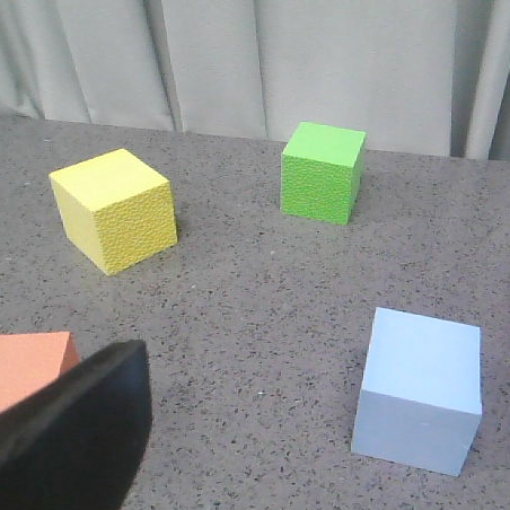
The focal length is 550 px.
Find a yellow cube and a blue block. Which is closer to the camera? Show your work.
Yellow cube: at (115, 205), depth ≈ 38.6 cm
Blue block: at (419, 401), depth ≈ 27.8 cm
Comparison: 27.8 < 38.6
Closer: blue block
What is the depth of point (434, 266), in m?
0.450
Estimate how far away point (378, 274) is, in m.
0.437
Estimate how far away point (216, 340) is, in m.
0.374
